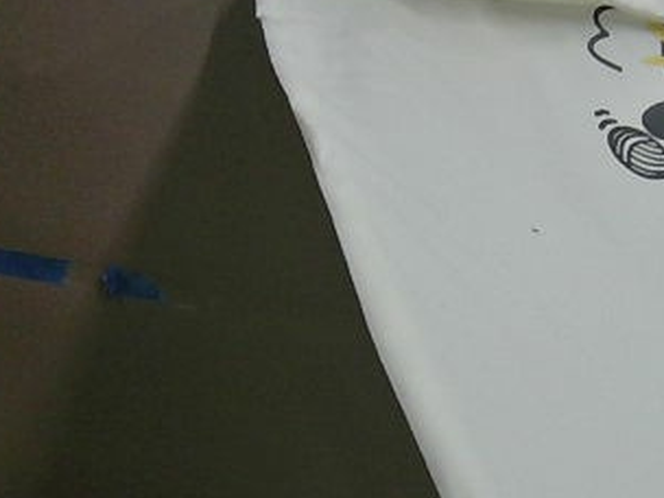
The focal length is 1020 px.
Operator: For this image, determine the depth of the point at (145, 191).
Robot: 41.7 cm
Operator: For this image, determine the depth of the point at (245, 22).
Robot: 42.0 cm
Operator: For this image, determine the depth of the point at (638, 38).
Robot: 43.6 cm
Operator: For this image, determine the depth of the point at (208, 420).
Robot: 42.4 cm
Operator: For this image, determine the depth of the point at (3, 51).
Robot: 40.6 cm
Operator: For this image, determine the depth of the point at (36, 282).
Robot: 41.1 cm
